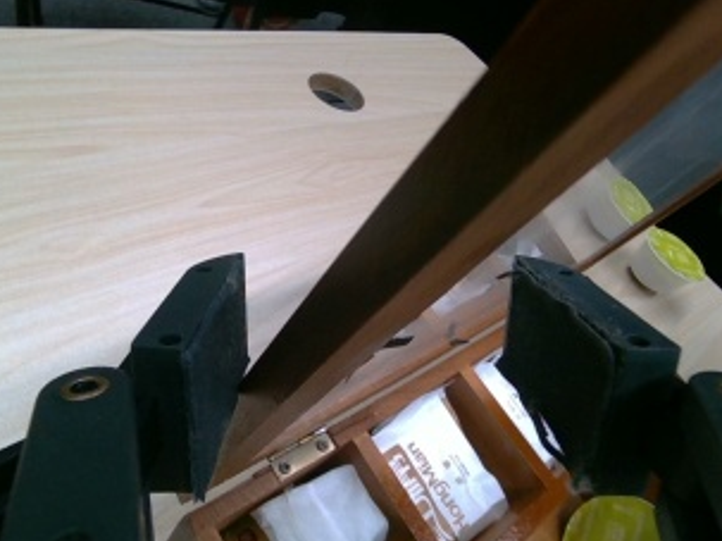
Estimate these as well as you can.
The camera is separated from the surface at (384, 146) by 40.5 cm.
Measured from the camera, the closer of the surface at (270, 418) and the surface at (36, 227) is the surface at (270, 418).
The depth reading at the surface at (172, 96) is 33.6 cm.
